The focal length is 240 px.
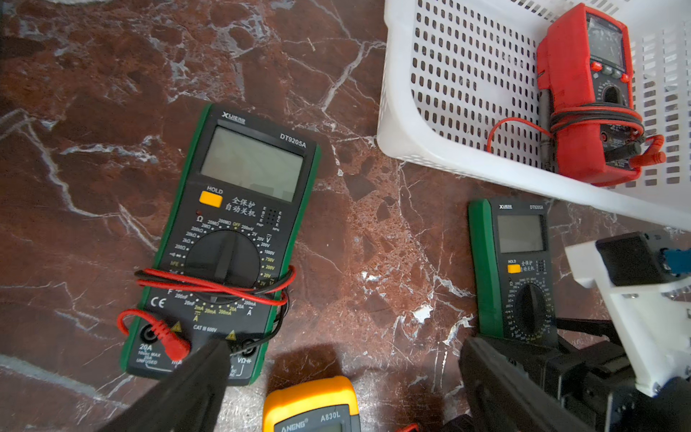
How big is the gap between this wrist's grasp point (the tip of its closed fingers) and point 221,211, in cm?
11.6

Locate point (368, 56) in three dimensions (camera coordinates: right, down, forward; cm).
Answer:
(2.5, -14.4, 23.6)

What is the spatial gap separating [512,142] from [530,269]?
5.24 inches

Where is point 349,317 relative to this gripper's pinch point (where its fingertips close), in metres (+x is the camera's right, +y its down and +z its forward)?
(0.005, 0.034, 0.117)

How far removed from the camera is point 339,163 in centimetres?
22.0

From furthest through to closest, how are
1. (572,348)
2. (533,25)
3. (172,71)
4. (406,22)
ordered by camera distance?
(533,25)
(572,348)
(172,71)
(406,22)

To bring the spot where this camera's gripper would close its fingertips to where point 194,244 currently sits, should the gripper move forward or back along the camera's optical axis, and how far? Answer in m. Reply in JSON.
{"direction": "forward", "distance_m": 0.058}

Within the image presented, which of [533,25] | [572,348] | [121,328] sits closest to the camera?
[121,328]

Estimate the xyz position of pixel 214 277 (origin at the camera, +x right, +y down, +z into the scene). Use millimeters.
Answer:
(-81, 37, 153)

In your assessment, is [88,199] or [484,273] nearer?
[88,199]

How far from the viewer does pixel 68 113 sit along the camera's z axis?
6.51 inches

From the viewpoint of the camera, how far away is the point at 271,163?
177 mm

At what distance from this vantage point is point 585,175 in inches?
9.63

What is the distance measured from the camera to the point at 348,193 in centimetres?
22.1

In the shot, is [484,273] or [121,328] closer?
[121,328]

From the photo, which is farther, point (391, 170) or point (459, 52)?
point (459, 52)

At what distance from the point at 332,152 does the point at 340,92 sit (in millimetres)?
54

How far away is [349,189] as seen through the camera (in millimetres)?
221

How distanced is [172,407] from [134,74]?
0.213 metres

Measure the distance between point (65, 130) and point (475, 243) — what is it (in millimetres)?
344

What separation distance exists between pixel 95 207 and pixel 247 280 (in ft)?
0.382

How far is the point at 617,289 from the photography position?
0.160m

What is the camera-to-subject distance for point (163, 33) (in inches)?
7.31

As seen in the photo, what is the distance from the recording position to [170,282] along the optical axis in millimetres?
143

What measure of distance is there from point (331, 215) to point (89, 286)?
17.4 centimetres

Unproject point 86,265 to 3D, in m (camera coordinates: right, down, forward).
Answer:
(-0.173, 0.032, 0.162)

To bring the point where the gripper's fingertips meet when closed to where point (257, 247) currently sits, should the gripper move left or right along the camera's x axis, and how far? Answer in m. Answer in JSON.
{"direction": "left", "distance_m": 0.059}
